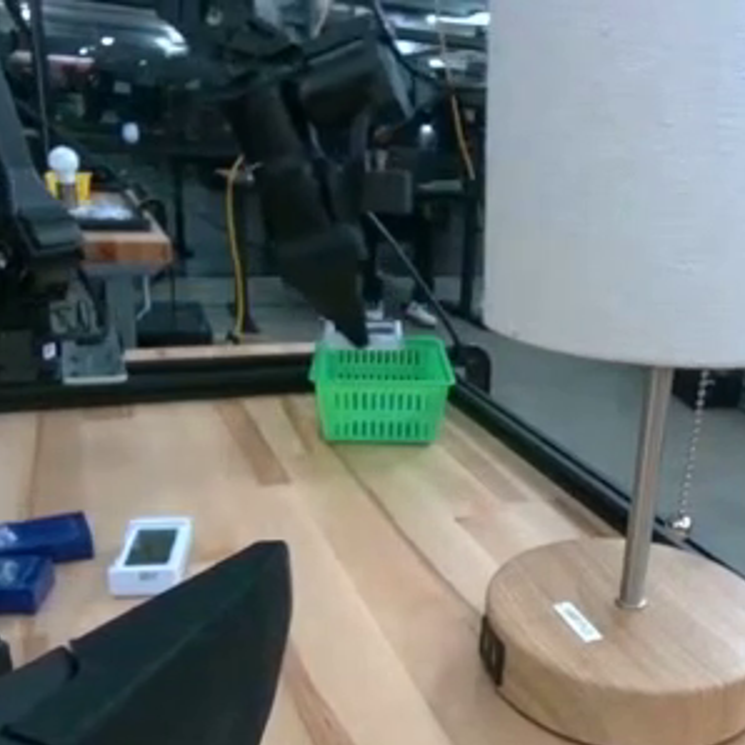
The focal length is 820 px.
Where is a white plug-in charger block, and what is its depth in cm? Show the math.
Position in the image: (153, 561)
Endpoints: (118, 557), (186, 557)
Size in pixels = 186 − 118 = 68 px
Real size ≈ 3.6 cm
Distance = focal length × real size / size in pixels = 820 × 3.6 / 68 = 43.4 cm
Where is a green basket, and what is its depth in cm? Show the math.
Position in the image: (381, 386)
Endpoints: (316, 390), (448, 390)
Size in pixels = 448 − 316 = 132 px
Real size ≈ 10.4 cm
Distance = focal length × real size / size in pixels = 820 × 10.4 / 132 = 64.6 cm
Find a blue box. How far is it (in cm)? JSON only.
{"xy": [3, 583], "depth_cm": 40.1}
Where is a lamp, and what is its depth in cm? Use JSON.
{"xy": [691, 121], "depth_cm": 25.3}
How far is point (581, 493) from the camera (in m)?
0.585
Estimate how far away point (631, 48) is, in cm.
25.0
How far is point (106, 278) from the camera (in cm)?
157.6
